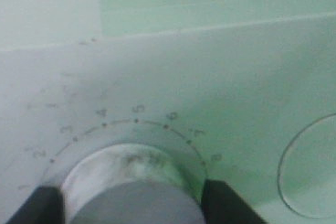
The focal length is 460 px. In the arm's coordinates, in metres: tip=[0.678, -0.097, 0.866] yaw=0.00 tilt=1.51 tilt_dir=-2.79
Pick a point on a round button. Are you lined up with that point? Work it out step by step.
Round button: at (332, 163)
Spot straight below the gripper: (123, 218)
Offset right in the picture ~ -0.015 m (measured parallel to the ground, though from here the point appears right of the landing spot)
Offset up in the picture ~ 0.002 m
Picture right, in the arm's axes = (cos(yaw), sin(yaw)) = (cos(0.00), sin(0.00)) = (1.000, 0.000)
Picture up, in the arm's axes = (-sin(yaw), cos(yaw)) = (0.000, 1.000)
Move = offset right * picture right + offset up * picture up = -0.015 * (1.000, 0.000) + 0.002 * (0.000, 1.000) = (-0.015, 0.002) m
New position = tip + move = (0.678, -0.097) + (-0.015, 0.002) = (0.663, -0.095) m
Distance to move = sqrt((-0.015)**2 + 0.002**2) = 0.015 m
Lined up (within 0.02 m)? 0.015 < 0.02, so yes
